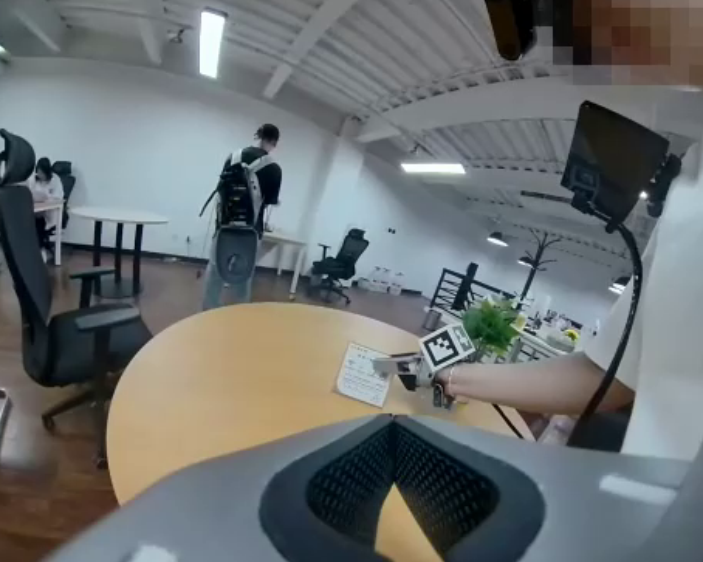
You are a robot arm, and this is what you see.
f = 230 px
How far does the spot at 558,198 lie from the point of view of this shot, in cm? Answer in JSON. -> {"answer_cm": 300.1}
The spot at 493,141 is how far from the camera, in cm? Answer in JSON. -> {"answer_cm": 269.0}
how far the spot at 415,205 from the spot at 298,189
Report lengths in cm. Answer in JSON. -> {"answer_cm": 255.5}
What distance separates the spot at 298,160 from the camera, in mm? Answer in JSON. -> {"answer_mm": 3635}
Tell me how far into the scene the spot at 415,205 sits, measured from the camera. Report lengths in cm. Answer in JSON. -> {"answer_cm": 494.4}
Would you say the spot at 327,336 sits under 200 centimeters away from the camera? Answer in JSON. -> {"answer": true}
